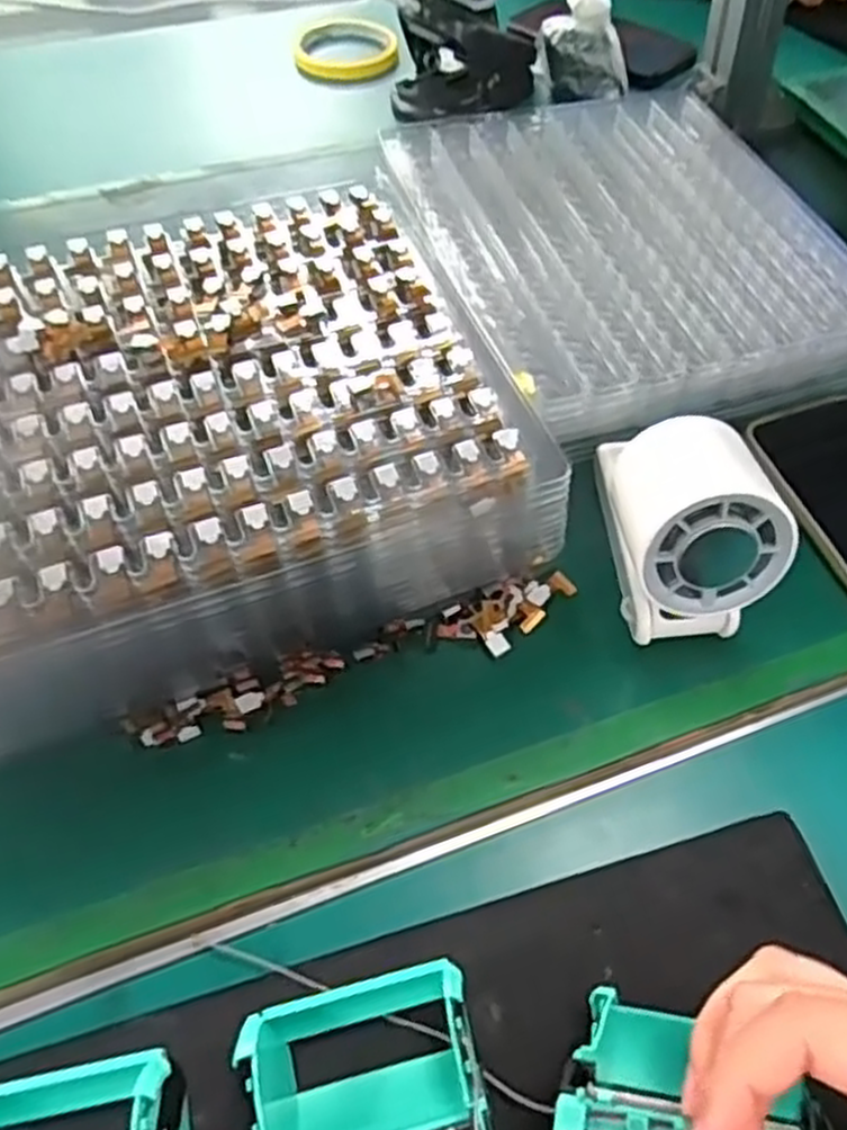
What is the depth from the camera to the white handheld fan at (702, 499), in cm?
36.2
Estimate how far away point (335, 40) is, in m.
0.726
